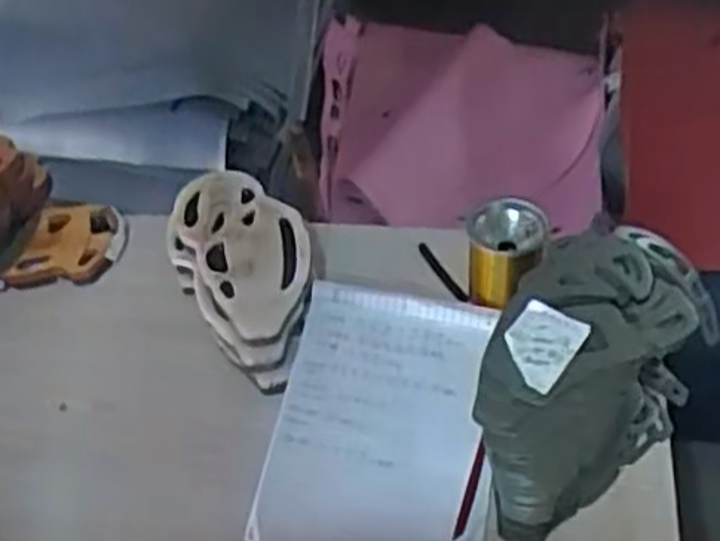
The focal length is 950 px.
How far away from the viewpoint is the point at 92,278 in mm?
1020

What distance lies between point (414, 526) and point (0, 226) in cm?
52.6

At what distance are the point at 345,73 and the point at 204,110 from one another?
584 millimetres

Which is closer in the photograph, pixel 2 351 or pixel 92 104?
pixel 2 351

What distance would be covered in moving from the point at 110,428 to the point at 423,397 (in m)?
0.291

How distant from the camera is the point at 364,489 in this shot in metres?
0.798

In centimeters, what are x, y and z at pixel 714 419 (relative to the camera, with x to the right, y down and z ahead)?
(56.1, 23.7, 151.9)

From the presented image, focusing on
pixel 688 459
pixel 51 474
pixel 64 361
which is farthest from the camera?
pixel 688 459

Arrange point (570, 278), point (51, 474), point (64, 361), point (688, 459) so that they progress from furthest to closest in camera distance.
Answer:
point (688, 459) → point (64, 361) → point (51, 474) → point (570, 278)

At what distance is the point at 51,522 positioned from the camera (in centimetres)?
80.0

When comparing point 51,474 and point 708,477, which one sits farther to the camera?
point 708,477

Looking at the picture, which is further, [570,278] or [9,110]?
[9,110]

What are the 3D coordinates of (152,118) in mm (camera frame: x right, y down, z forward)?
(-343, -250, 1585)

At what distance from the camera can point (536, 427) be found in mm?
678

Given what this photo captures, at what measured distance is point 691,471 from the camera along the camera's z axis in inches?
62.56

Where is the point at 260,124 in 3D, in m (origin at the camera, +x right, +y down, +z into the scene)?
(-0.169, -0.247, 1.634)

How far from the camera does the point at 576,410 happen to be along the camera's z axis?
674 millimetres

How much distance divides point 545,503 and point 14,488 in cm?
46.8

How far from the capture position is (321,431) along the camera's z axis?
838mm

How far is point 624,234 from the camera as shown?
2.624 ft

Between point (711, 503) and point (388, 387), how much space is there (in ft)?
3.181

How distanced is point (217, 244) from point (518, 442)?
39.9 centimetres

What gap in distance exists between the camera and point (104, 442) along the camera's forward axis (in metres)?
0.857
